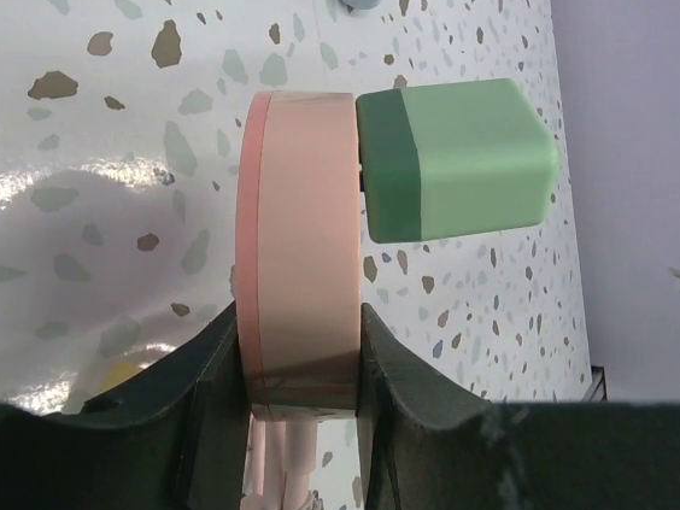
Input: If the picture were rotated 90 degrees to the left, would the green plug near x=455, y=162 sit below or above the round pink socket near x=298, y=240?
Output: Above
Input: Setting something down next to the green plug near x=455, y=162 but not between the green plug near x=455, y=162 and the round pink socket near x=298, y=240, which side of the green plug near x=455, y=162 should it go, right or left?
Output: Right
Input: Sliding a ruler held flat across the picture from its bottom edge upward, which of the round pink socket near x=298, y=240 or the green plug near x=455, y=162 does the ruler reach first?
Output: The round pink socket
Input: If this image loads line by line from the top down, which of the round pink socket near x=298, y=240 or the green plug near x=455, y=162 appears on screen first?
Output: The green plug
